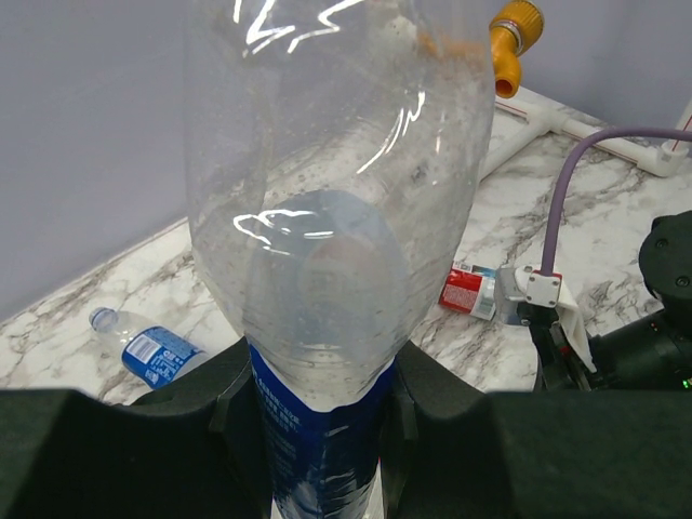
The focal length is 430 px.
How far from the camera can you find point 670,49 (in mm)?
640

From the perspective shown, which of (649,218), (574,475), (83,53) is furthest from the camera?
(649,218)

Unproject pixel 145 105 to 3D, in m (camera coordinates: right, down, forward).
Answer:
(-0.275, -0.214, 0.565)

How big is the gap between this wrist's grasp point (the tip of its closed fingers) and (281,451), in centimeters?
5.6

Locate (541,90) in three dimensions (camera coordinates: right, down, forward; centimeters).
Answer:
(38.5, -35.0, 84.3)

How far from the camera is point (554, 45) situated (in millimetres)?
776

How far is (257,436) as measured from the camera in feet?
0.329

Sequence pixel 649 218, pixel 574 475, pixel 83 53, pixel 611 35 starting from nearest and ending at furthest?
pixel 574 475
pixel 83 53
pixel 649 218
pixel 611 35

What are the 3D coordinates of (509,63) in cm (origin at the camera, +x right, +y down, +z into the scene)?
(12.1, -15.2, 31.7)

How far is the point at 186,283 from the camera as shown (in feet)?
1.982

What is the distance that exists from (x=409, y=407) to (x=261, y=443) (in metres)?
0.050

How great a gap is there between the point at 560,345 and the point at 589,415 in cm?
30.2

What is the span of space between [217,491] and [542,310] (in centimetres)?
25.3

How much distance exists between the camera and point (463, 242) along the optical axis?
1.956ft

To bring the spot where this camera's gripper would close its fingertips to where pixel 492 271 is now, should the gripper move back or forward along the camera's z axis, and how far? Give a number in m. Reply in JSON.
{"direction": "forward", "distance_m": 0.338}

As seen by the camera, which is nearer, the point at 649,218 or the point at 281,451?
the point at 281,451

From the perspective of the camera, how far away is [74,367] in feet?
1.764

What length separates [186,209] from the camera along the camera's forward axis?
69.8 centimetres

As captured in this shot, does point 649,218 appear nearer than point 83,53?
No

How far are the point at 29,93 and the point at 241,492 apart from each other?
0.578 m

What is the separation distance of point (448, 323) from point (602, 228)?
0.886 ft

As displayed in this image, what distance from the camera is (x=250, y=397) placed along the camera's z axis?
93 mm

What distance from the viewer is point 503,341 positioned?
49.6 cm

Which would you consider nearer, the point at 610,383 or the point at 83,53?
the point at 610,383

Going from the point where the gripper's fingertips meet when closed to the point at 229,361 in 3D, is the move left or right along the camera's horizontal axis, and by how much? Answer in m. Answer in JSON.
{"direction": "left", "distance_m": 0.020}

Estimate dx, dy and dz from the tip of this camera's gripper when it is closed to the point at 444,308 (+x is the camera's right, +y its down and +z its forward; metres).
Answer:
(0.126, 0.036, 0.383)

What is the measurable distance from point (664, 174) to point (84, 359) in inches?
33.72
